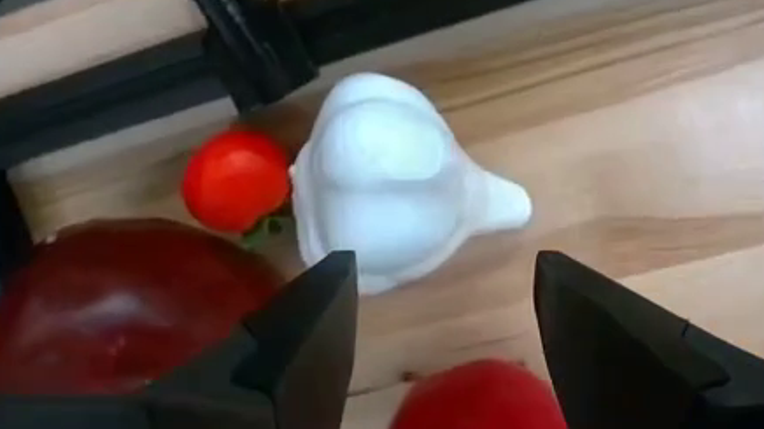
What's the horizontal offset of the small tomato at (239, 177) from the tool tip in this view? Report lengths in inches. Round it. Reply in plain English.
Lining my fingers up with the small tomato at (239, 177) takes a sideways move of 2 in to the left.

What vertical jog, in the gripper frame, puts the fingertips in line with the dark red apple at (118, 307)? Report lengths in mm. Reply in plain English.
The TCP, moving up or down in gripper coordinates to center on the dark red apple at (118, 307), needs to go 21 mm down.

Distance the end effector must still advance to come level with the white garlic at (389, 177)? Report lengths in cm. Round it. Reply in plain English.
Only counting the approach direction, the white garlic at (389, 177) is forward of the fingertip plane by 3 cm.

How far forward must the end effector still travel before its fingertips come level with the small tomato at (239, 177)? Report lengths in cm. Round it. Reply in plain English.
The axial distance from the jaws to the small tomato at (239, 177) is 6 cm.

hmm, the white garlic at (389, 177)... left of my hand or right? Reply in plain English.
The lateral correction needed for the white garlic at (389, 177) is to the left.

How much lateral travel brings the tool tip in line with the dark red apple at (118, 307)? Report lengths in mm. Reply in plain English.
Compared with the fingertips, the dark red apple at (118, 307) sits off to the side by 80 mm to the left.

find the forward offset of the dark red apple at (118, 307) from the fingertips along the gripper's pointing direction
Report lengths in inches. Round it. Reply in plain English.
Along the tool axis, the dark red apple at (118, 307) sits beyond the tool tip by 1 in.

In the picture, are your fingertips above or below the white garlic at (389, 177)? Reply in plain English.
The fingertips appear below the white garlic at (389, 177) in the picture.

